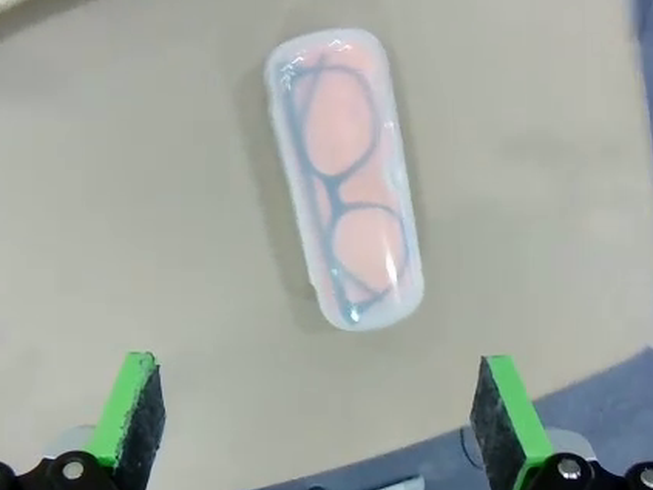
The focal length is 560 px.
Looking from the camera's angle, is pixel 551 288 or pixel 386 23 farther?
pixel 551 288

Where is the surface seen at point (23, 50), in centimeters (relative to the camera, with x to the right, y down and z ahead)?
(-16.6, -10.5, 26.1)

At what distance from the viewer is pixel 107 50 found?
0.879ft

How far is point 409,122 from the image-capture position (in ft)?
0.995

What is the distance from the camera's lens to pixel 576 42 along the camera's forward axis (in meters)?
0.298

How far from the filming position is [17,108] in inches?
10.65

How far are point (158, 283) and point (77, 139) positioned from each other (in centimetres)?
9.4

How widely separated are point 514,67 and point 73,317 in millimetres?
302

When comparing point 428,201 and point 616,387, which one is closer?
point 428,201

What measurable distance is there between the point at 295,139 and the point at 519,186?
0.452 ft

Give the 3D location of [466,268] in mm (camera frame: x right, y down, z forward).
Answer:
(86, 14, 336)

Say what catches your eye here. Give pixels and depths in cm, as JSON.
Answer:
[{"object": "brown table", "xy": [22, 221], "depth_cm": 29.1}, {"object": "pink case", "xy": [343, 180], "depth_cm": 30.5}]

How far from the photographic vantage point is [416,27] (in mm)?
285

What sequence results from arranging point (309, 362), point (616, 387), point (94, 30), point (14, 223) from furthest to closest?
1. point (616, 387)
2. point (309, 362)
3. point (14, 223)
4. point (94, 30)

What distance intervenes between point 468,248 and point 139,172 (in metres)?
0.197

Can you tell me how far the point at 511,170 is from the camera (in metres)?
0.319

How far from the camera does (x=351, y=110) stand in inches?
11.53

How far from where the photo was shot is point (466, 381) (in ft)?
1.195
